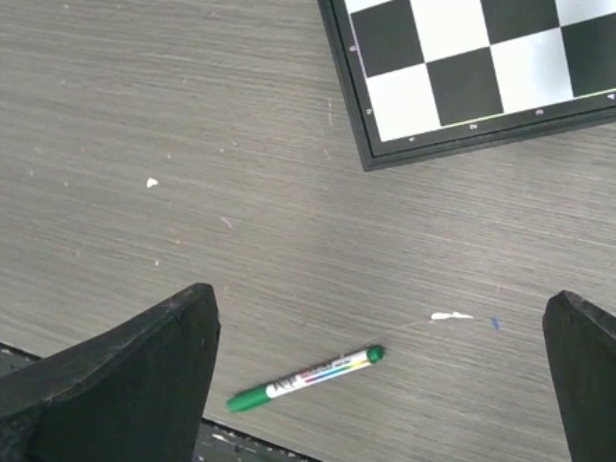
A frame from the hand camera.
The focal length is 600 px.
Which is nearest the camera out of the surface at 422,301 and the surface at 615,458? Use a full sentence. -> Comparing how far the surface at 422,301 and the surface at 615,458 are from the camera, the nearer is the surface at 615,458.
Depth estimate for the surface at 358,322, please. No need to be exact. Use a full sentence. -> From the lens, the surface at 358,322 is about 41 cm away.
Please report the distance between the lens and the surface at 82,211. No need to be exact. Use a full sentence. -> From where the picture was taken, the surface at 82,211 is about 49 cm away.
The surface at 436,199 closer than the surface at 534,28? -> no
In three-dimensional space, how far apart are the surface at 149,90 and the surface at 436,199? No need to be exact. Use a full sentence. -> distance from the surface at 149,90 to the surface at 436,199 is roughly 21 cm
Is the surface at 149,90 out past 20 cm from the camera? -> yes
